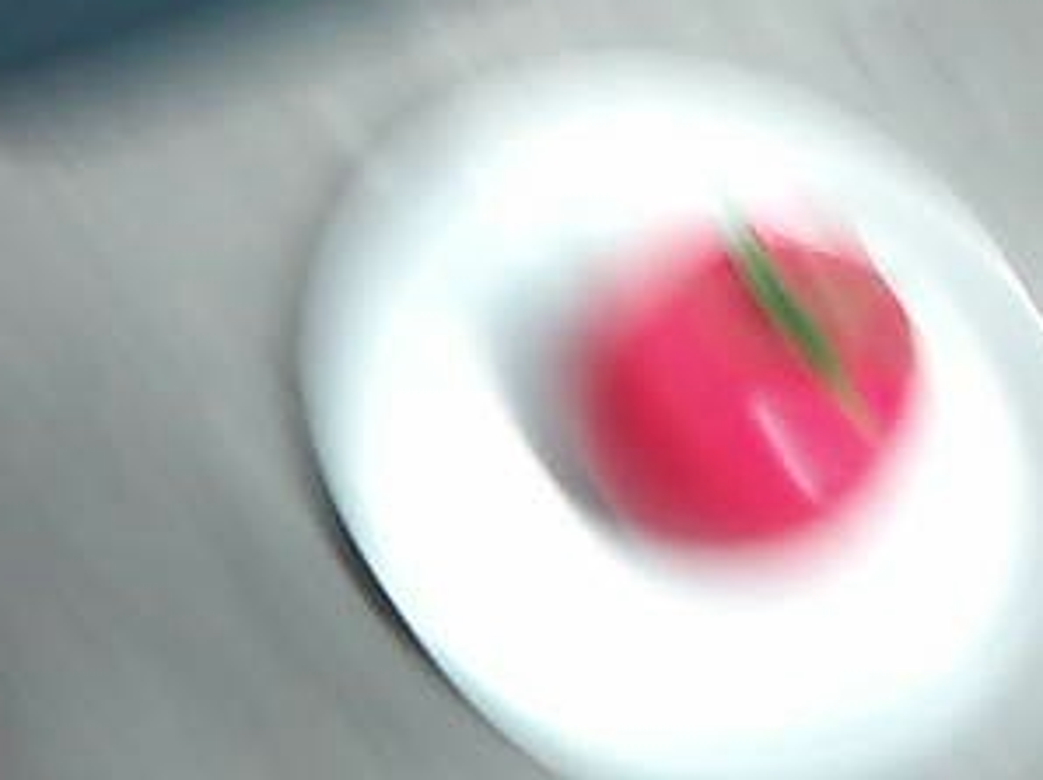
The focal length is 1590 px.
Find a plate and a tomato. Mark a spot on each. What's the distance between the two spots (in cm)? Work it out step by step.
Plate: pixel (824, 690), depth ≈ 36.5 cm
Tomato: pixel (747, 358), depth ≈ 33.0 cm
Difference in the image plane ≈ 7.4 cm
Depth difference = 36.5 − 33.0 = 3.5 cm
Total distance = √(difference in the image plane² + depth difference²) = √(7.4² + 3.5²) = 8.2 cm
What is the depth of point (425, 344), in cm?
35.7
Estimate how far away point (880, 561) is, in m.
0.383
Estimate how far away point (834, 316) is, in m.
0.342
